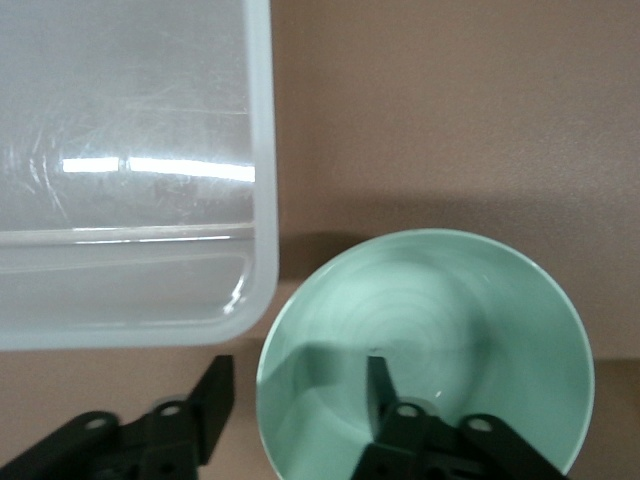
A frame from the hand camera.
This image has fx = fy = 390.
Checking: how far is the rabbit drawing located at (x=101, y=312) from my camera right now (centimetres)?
rabbit drawing not found
